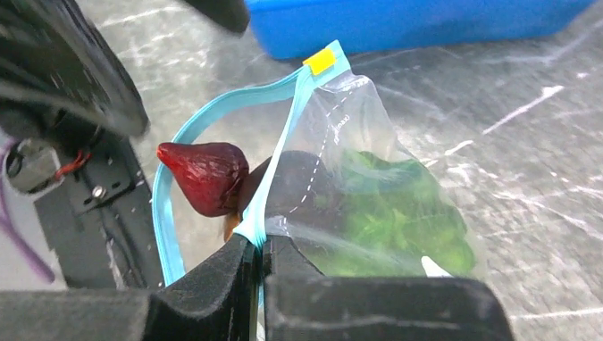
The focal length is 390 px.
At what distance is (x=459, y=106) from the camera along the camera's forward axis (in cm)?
41.8

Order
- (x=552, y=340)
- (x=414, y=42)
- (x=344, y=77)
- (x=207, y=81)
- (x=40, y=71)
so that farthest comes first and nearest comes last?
(x=207, y=81), (x=414, y=42), (x=552, y=340), (x=344, y=77), (x=40, y=71)

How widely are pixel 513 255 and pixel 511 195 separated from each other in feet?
0.188

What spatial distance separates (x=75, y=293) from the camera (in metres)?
0.032

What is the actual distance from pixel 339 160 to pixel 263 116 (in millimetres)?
272

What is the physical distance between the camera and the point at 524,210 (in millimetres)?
377

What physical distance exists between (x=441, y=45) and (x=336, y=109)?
12.18 inches

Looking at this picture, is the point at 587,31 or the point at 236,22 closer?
the point at 236,22

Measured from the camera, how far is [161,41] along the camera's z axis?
0.484 meters

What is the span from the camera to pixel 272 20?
36.6 cm

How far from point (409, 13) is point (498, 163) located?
170 mm

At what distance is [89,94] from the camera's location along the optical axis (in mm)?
116

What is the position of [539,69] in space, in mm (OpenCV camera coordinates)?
(251, -107, 424)

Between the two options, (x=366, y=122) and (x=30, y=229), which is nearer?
(x=366, y=122)

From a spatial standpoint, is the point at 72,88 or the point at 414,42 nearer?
the point at 72,88

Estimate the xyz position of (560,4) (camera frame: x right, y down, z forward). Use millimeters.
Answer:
(237, -153, 368)

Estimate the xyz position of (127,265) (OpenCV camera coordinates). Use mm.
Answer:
(-180, 98, 387)

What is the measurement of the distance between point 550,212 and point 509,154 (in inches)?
2.57

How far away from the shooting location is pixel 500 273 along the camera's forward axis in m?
0.359

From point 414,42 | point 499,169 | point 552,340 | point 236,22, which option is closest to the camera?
point 236,22

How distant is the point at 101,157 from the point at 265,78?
20.8 centimetres

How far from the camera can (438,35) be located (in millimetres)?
414

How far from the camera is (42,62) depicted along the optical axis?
11.0 centimetres
